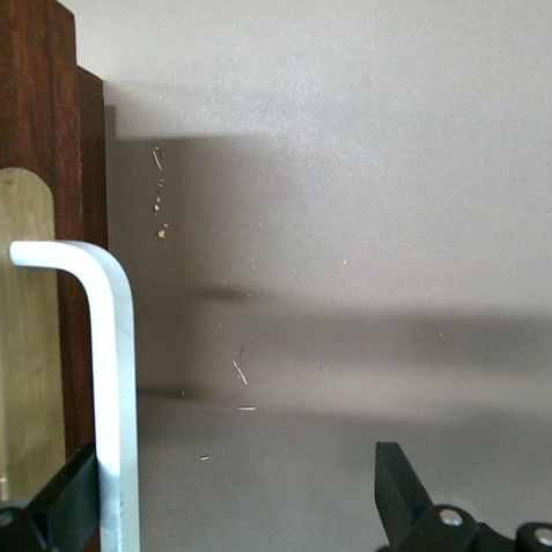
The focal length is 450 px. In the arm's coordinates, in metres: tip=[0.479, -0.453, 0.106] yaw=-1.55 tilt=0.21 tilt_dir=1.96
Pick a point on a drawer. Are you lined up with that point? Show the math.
Drawer: pixel (14, 348)
Going straight down, the gripper lands at: (292, 352)
Gap right in the image ≈ -0.073 m
Gap up in the image ≈ 0.044 m
Image right, in the arm's axes = (cos(yaw), sin(yaw)) = (cos(-1.55), sin(-1.55)) = (0.021, -1.000)
Image up, in the arm's axes = (-sin(yaw), cos(yaw)) = (1.000, 0.021)
Move = gap right * image right + gap up * image up = -0.073 * (0.021, -1.000) + 0.044 * (1.000, 0.021) = (0.042, 0.074) m
Target = tip + move = (0.479, -0.453) + (0.042, 0.074) = (0.521, -0.379) m
Distance to move = sqrt(0.042^2 + 0.074^2) = 0.085 m
Lined up (within 0.02 m)? 0.085 >= 0.02, so no
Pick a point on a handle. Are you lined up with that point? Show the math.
Handle: pixel (111, 395)
Going straight down, the gripper lands at: (292, 352)
Gap right in the image ≈ -0.031 m
Gap up in the image ≈ 0.035 m, after correcting for the viewing angle (in raw pixels, the point is below the landing spot)
Image right, in the arm's axes = (cos(yaw), sin(yaw)) = (cos(-1.55), sin(-1.55)) = (0.021, -1.000)
Image up, in the arm's axes = (-sin(yaw), cos(yaw)) = (1.000, 0.021)
Move = gap right * image right + gap up * image up = -0.031 * (0.021, -1.000) + 0.035 * (1.000, 0.021) = (0.034, 0.032) m
Target = tip + move = (0.479, -0.453) + (0.034, 0.032) = (0.513, -0.421) m
Distance to move = sqrt(0.034^2 + 0.032^2) = 0.047 m
Lined up (within 0.02 m)? 0.047 >= 0.02, so no
